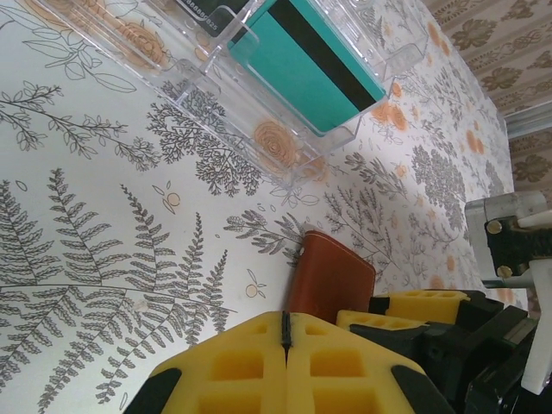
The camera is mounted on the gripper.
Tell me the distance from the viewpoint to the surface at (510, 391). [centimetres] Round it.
The depth is 13 centimetres.
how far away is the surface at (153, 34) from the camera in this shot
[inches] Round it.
8 inches from the camera.
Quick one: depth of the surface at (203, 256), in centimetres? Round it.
It's 19 centimetres away.
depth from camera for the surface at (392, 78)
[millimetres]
389 millimetres, roughly.
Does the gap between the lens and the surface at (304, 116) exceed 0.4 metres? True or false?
false
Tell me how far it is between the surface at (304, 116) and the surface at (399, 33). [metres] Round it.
Looks like 0.31 metres.
